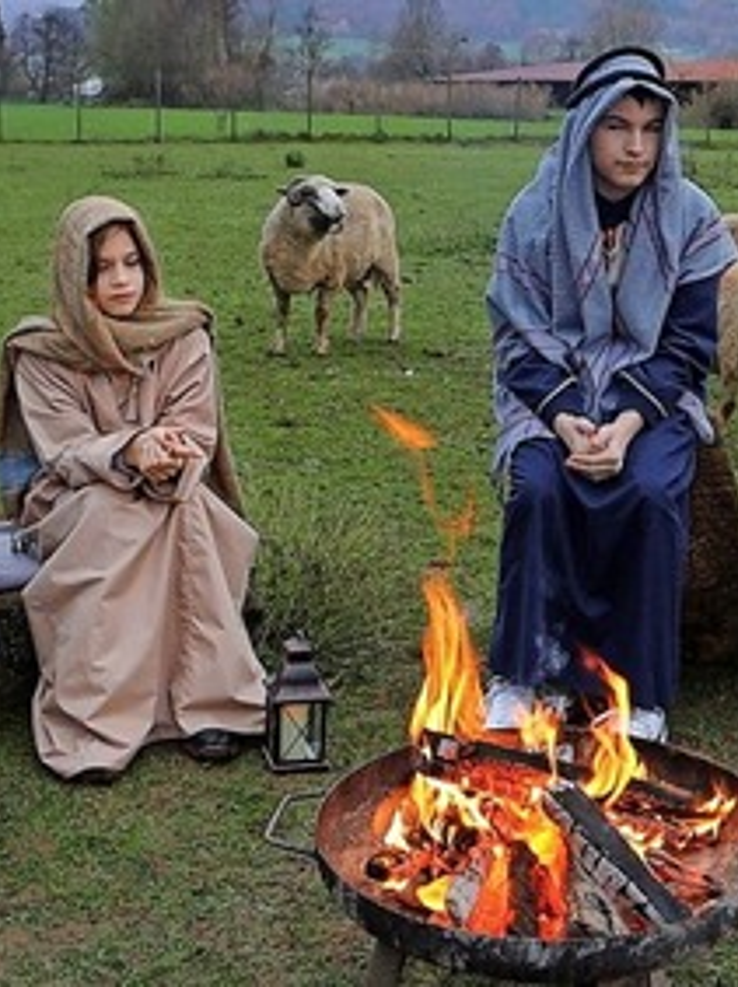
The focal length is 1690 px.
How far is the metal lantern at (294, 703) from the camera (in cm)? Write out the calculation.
Edge pixels: (302, 635), (294, 773)
Actual size ≈ 36.4 cm
Size in pixels = √((302 − 294)² + (773 − 635)²) = 138 px
Distance from the camera = focal length × actual size / size in pixels = 1690 × 36.4 / 138 = 445.8 cm
